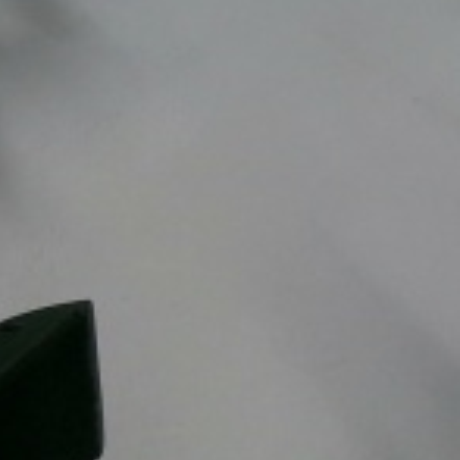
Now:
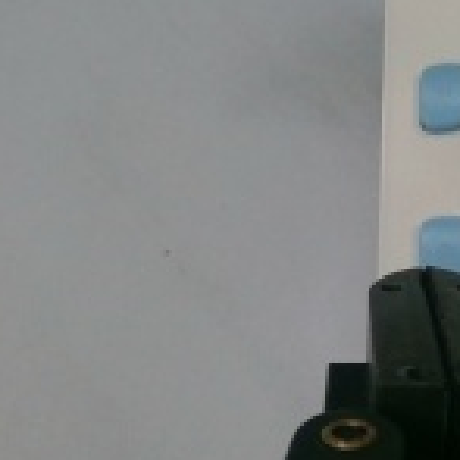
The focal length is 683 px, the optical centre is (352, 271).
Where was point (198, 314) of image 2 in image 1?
[446, 134]
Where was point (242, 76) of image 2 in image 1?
out of view
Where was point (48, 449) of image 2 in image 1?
[341, 224]
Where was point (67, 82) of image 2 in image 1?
[312, 8]
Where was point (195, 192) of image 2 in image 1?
[430, 64]
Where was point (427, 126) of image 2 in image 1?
out of view
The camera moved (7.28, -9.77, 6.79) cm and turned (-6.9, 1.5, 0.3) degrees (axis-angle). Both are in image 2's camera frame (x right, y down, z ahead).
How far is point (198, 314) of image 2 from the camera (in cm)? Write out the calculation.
Match in image 1: (446, 134)
Lens distortion: small
With the camera's turn undone = (446, 134) rotated by (6.9, -1.5, -0.3) degrees = (430, 46)
Shift in y = 46 - 314 = -268 px
Pixels from centre = 46 - 271 = -225 px
Depth = (focal length × move down - pixels from centre × move ahead) / shift = (683 × (-9.77) - (-225) × 6.79) / (-268) = (-6672.91 - (-1527.75)) / (-268) = -5145.16 / (-268) = 19.2 cm
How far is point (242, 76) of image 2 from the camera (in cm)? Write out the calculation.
Match in image 1: out of view, so can't triangulate
Depth ≈ 22.1 cm
